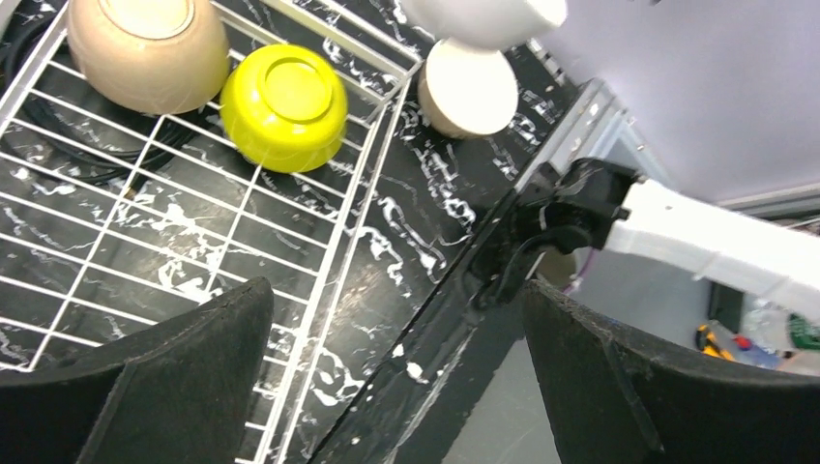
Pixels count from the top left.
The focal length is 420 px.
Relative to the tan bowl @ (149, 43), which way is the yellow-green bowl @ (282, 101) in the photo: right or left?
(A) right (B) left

A

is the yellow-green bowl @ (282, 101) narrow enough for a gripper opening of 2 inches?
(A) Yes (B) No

B

